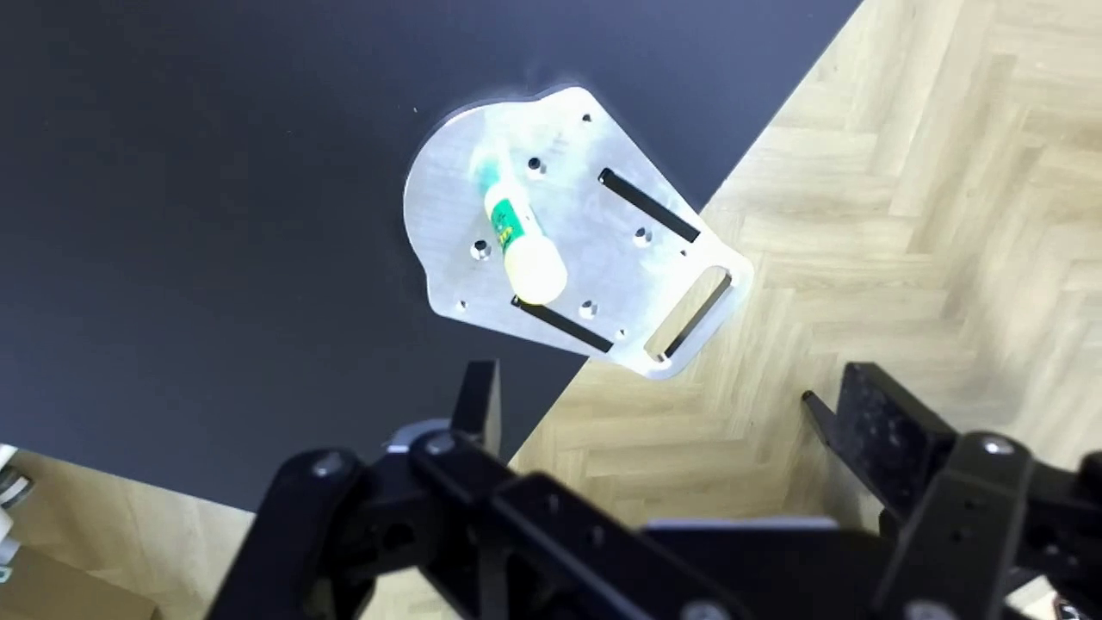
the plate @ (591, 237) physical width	17.7 cm
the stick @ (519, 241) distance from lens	36.1 cm
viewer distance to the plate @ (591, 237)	46.8 cm
